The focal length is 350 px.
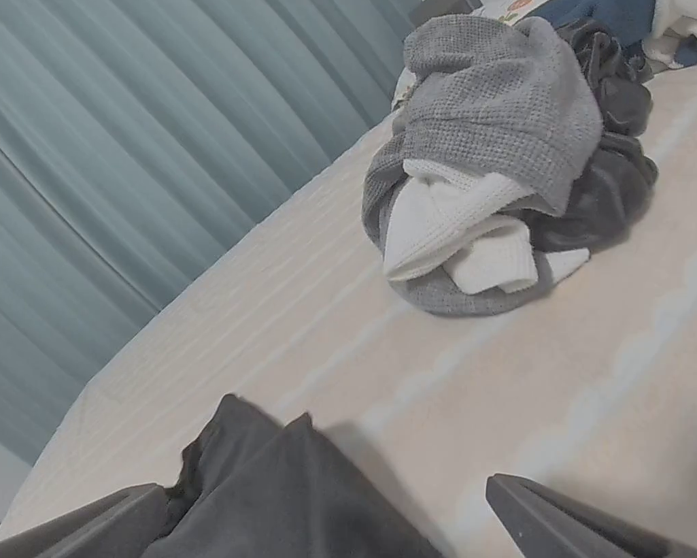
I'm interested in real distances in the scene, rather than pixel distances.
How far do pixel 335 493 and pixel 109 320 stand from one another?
1664 mm

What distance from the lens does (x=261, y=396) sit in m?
0.282

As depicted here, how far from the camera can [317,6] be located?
118.1 cm

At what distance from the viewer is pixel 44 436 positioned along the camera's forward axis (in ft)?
5.048

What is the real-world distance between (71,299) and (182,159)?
0.832 m

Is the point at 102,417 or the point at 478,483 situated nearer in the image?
the point at 478,483

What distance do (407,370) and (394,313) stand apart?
6.1 centimetres

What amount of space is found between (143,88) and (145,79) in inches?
1.35

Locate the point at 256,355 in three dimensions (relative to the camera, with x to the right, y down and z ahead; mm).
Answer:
(-95, 79, 352)

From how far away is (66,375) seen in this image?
1439mm

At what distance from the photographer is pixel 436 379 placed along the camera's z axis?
0.615ft

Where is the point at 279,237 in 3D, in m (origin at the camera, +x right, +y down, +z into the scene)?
(-0.143, -0.088, 0.724)

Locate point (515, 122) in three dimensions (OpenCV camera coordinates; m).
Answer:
(0.079, -0.074, 0.154)

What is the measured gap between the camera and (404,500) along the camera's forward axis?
0.463ft

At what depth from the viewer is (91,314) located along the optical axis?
136.3cm

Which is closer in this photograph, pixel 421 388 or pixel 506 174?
pixel 506 174

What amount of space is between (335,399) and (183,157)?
1.330 m

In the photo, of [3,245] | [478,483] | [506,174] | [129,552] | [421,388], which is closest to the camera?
[129,552]

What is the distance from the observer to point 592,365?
0.137 meters

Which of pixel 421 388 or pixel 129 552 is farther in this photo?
pixel 421 388

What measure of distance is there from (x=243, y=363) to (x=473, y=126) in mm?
306

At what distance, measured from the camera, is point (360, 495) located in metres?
0.137

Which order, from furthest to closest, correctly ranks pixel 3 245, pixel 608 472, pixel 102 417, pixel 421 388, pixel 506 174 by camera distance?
pixel 3 245
pixel 102 417
pixel 421 388
pixel 506 174
pixel 608 472
